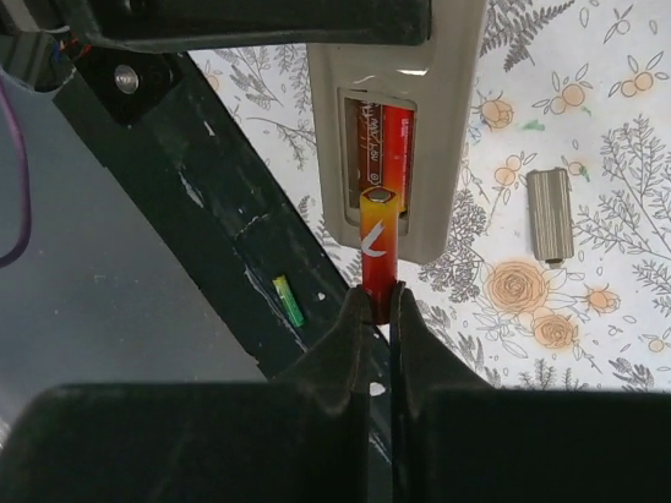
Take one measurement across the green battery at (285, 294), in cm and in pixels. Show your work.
Real size ≈ 4.5 cm
Opposite edges: (278, 277), (300, 327)
Apparent size = √((300 − 278)² + (327 − 277)²) = 55 px
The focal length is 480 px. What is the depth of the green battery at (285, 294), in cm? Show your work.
Distance from the camera = focal length × real size ÷ apparent size = 480 × 4.5 ÷ 55 = 39.3 cm
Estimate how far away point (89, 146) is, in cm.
38.1
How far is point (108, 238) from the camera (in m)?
0.412
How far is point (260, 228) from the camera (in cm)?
36.7
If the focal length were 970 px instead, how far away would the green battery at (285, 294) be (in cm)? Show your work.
Distance from the camera = focal length × real size ÷ apparent size = 970 × 4.5 ÷ 55 = 79.4 cm
